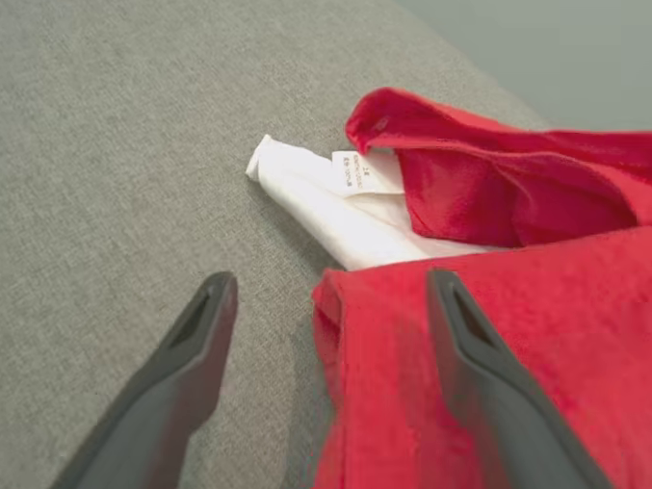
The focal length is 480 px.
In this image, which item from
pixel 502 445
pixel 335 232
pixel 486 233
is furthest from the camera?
pixel 486 233

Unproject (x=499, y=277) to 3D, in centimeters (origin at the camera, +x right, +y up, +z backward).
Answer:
(4.7, -0.9, -13.1)

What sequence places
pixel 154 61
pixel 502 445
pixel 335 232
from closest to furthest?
pixel 502 445, pixel 335 232, pixel 154 61

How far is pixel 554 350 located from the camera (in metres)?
0.115

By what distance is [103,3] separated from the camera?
261 millimetres

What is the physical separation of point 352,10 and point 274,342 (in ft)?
0.832

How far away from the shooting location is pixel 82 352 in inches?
6.26

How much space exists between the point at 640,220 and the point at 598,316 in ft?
0.132

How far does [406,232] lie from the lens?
20.9 centimetres

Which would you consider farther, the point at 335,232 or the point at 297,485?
the point at 335,232

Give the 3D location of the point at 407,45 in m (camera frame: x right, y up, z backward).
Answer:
(0.056, 0.135, -0.324)

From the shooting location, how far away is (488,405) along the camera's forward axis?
2.97 inches

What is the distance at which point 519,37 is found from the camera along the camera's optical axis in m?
0.604

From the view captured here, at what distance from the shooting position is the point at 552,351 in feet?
0.379

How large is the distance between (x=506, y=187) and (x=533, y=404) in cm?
12.7

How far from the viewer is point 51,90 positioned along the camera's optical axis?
21.8cm

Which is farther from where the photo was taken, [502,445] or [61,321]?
[61,321]

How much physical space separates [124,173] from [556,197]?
0.560 ft

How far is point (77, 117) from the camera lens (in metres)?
0.212

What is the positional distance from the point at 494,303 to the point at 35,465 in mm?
143

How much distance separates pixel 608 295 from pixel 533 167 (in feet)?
0.195

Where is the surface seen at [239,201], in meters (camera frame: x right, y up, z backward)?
(-0.038, 0.019, -0.207)
